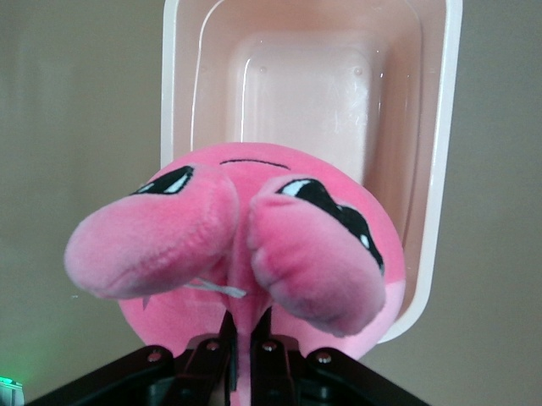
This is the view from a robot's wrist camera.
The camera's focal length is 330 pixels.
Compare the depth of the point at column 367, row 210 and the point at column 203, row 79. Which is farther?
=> the point at column 203, row 79
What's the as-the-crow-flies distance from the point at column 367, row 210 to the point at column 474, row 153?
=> 29 cm
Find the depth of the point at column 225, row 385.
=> 11 cm
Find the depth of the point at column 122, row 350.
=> 48 cm
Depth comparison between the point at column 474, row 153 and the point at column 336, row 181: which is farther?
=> the point at column 474, row 153
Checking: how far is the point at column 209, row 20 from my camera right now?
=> 34 cm
